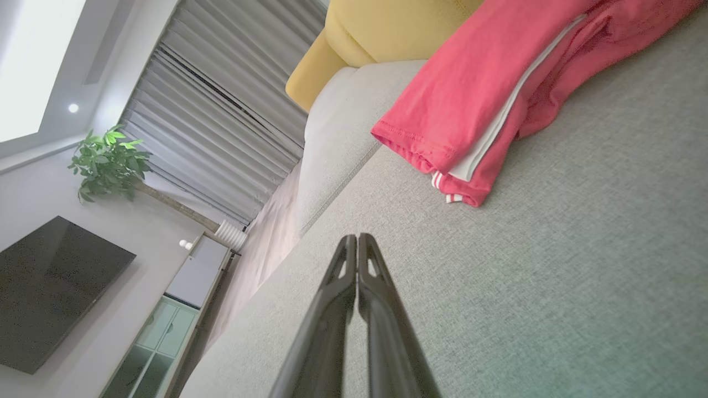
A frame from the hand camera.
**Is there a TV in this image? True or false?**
true

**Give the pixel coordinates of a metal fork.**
I don't see any metal fork in this image.

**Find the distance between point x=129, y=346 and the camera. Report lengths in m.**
1.77 meters

